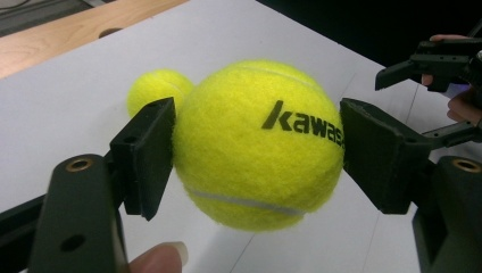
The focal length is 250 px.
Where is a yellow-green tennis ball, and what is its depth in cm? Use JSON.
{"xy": [258, 142], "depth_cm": 6.3}
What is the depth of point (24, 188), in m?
0.196
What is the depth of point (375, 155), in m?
0.079
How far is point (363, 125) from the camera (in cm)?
8.4
